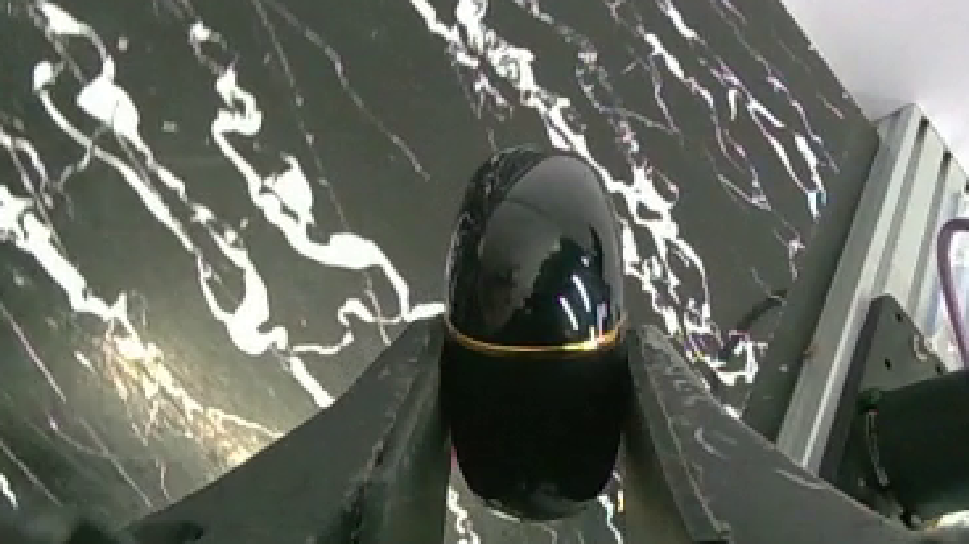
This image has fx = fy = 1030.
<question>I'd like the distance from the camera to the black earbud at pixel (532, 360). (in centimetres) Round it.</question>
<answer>12 centimetres</answer>
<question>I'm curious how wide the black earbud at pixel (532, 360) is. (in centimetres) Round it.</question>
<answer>2 centimetres</answer>
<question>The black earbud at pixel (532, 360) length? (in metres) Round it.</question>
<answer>0.05 metres</answer>
